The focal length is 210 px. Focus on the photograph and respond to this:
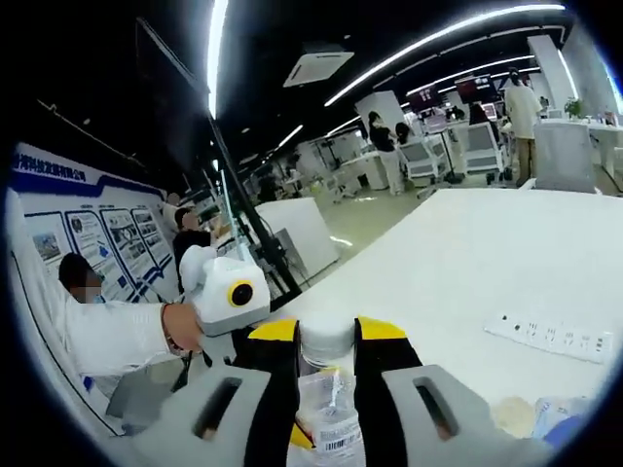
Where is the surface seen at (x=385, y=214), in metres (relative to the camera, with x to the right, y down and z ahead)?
(0.914, -0.175, 2.889)

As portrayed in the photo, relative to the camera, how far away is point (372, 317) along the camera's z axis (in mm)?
385

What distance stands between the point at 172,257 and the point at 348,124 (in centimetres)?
545.3

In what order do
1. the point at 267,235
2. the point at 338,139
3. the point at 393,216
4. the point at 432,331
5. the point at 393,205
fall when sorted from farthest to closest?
the point at 338,139, the point at 393,205, the point at 393,216, the point at 267,235, the point at 432,331

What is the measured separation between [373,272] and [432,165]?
94.59 inches

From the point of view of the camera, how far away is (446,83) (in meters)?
3.402

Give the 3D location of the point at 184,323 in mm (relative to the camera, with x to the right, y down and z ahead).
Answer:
(-153, 108, 171)

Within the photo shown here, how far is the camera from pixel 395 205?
3.023 m

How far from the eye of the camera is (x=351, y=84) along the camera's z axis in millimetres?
3776

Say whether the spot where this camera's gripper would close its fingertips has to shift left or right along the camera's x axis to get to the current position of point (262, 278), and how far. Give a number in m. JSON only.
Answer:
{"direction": "left", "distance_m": 0.066}

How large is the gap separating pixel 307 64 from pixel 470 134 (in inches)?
89.97

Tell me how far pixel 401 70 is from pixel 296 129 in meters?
3.258

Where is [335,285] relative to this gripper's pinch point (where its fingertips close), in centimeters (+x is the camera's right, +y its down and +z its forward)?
(2.3, 10.6, 41.9)

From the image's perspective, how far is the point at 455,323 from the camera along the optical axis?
272mm

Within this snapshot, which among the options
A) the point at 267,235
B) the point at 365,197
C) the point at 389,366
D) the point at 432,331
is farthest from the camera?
the point at 365,197

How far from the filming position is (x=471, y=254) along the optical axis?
15.61 inches

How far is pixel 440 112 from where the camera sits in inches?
99.40

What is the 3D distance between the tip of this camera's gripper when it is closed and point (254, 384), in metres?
0.086

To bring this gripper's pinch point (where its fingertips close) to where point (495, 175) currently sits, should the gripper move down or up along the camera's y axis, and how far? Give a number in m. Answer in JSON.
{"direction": "up", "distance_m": 0.665}

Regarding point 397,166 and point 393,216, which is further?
point 397,166

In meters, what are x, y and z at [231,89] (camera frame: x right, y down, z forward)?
(-1.370, -2.046, 2.359)

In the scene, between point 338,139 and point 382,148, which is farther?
point 338,139

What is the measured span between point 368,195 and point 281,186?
2139mm

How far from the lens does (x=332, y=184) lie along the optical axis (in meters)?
4.759

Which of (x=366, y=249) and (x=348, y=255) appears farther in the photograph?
(x=348, y=255)

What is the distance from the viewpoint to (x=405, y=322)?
334 mm

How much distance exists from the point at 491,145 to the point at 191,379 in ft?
8.803
